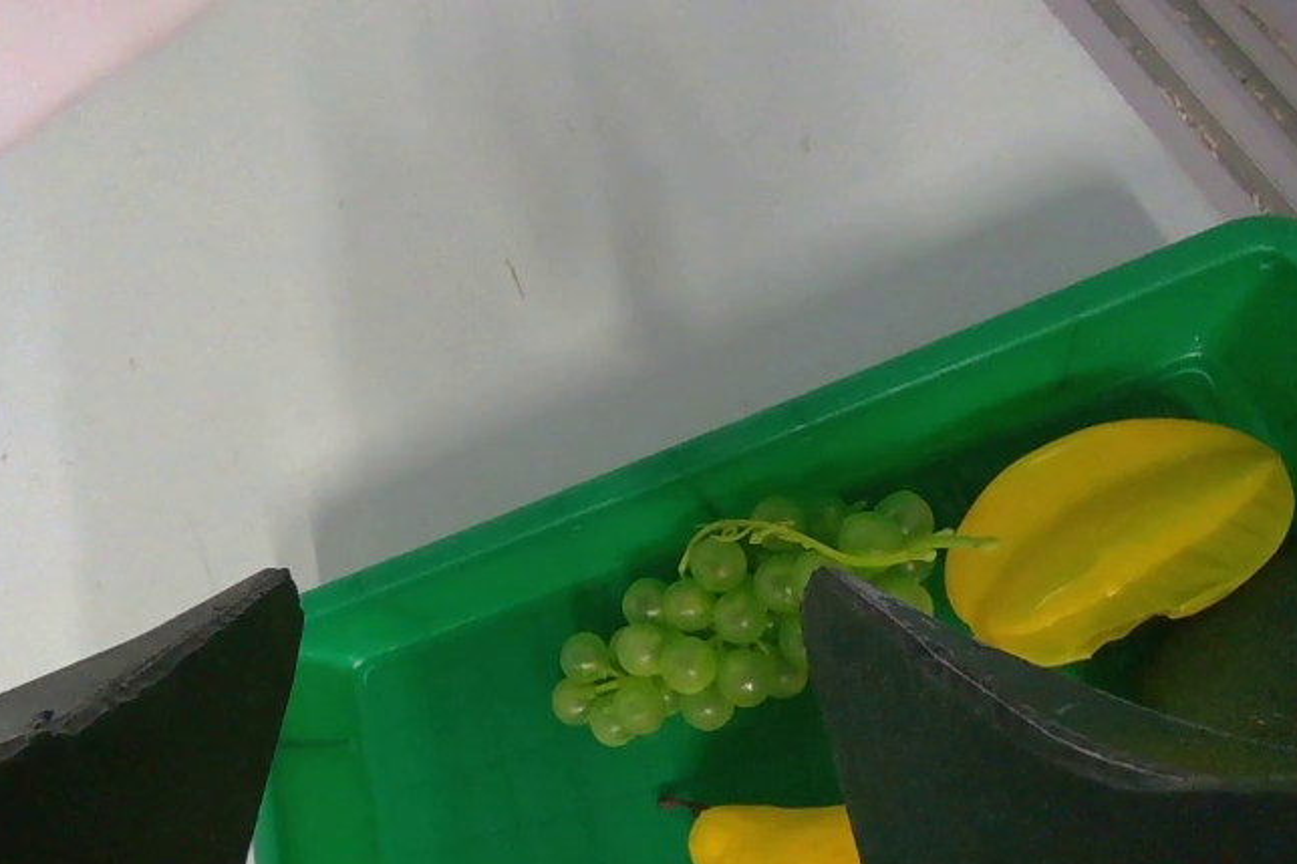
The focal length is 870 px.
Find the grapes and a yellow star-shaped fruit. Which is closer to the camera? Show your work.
Grapes: pixel (699, 635), depth ≈ 29.6 cm
Yellow star-shaped fruit: pixel (1122, 528), depth ≈ 24.3 cm
Comparison: 24.3 < 29.6
Closer to the camera: yellow star-shaped fruit
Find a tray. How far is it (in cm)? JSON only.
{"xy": [458, 806], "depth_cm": 34.0}
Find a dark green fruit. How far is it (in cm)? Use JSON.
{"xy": [1283, 645], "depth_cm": 21.7}
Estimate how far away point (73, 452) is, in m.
0.489
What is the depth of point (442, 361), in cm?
40.7
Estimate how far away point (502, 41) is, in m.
0.449
